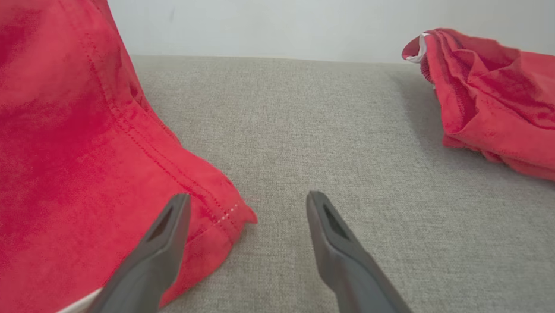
> Would you say the spot at <548, 44> lies more than 70 cm from where the camera is?
nope
> How far is the spot at <457, 61> from me, looking through this camera? Reply in plain English.
The spot at <457, 61> has a depth from the camera of 21.9 cm.
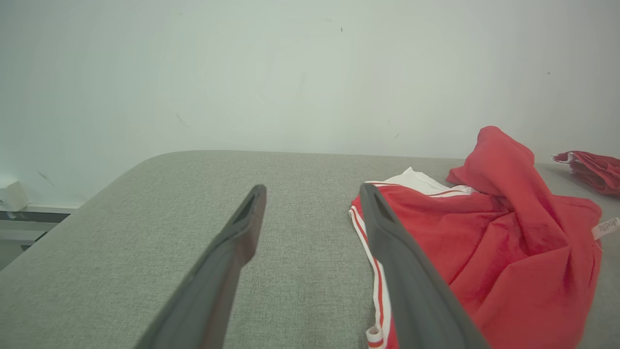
> Would you say the spot at <491, 87> lies more than 150 cm from where the camera is?
nope
> How far is the spot at <248, 305> from me, looking through this camera? Reply in plain English.
The spot at <248, 305> has a depth from the camera of 20.4 cm.
